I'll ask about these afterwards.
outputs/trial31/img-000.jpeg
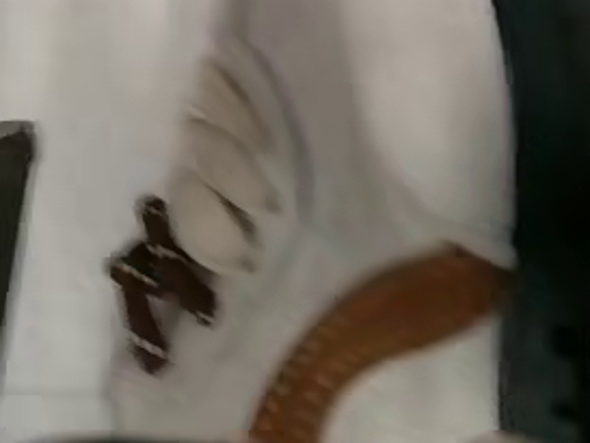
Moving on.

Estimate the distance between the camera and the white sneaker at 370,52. 9.1 cm
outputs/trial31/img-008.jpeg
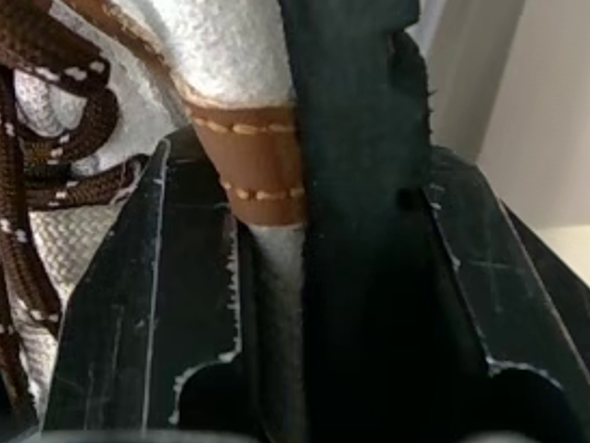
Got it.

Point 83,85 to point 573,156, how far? 33.9 cm
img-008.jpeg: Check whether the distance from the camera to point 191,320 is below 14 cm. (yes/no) Yes
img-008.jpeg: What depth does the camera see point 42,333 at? 12.9 cm
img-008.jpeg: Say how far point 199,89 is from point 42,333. 7.2 cm
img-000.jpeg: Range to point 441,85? 8.5 cm
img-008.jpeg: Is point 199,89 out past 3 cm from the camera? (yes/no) Yes
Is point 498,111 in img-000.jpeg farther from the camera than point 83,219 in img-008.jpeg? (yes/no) No
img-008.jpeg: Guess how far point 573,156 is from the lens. 40.6 cm
